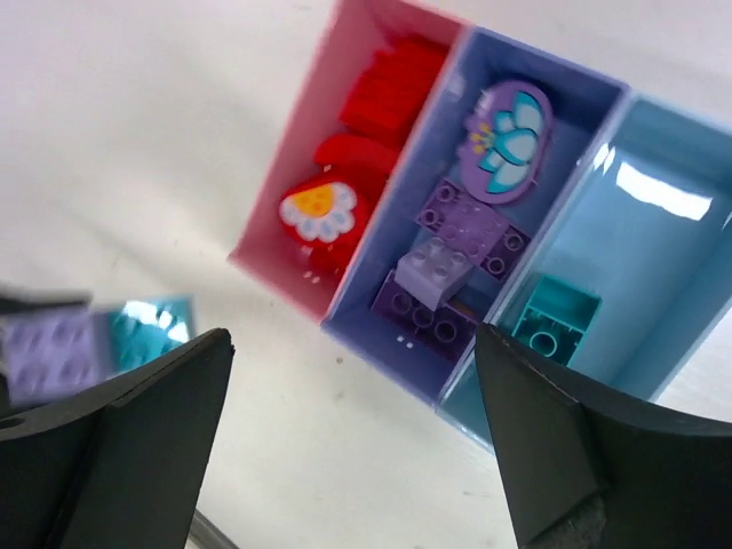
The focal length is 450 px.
Q1. Suppose a camera move to centre the purple-blue bin near <583, 97> is too small. Which side of centre will the purple-blue bin near <583, 97> still be on, right or left?
A1. right

Q2. If this picture were projected onto a translucent screen, which side would the purple-blue bin near <583, 97> be on for someone watching from behind it: left or right?
A2. left

Q3. From the camera's perspective, if the gripper moves sideways to knock the purple brick near <432, 271> aside, is the gripper side closest to the purple brick near <432, 271> its right or left?
A3. right

